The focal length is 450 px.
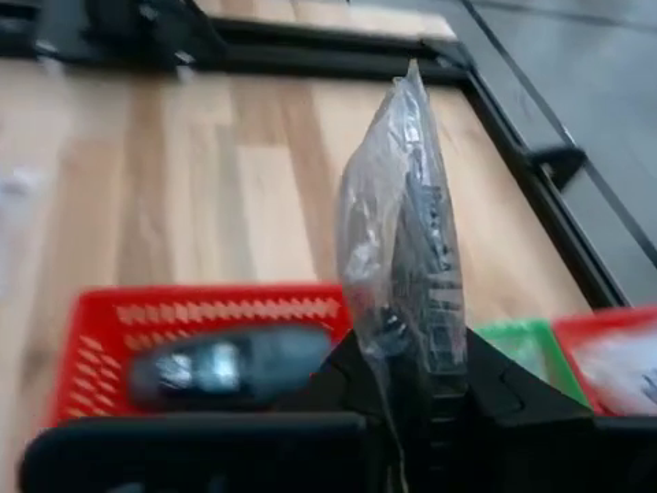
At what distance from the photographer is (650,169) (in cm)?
213.6

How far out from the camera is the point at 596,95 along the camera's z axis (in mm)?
2492

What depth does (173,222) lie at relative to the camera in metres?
0.332

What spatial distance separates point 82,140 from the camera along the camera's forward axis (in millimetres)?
365

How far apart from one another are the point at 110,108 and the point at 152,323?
0.757 ft

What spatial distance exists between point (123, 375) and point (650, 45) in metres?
4.139

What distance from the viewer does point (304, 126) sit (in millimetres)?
426

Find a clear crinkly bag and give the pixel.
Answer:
(403,221)

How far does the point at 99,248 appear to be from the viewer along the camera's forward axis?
309 mm

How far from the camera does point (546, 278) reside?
1.196ft

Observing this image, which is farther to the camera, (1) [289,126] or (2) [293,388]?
(1) [289,126]

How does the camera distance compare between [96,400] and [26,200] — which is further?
[26,200]

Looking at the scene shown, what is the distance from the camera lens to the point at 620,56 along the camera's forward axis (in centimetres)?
289.0

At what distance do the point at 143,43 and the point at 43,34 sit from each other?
7.6 cm

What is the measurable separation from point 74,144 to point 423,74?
1.159 feet

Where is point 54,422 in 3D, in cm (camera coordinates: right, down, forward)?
(-11.2, 7.2, 19.1)

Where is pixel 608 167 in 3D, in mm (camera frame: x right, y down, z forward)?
(1378, -388, 2068)

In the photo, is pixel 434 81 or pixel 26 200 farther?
pixel 434 81
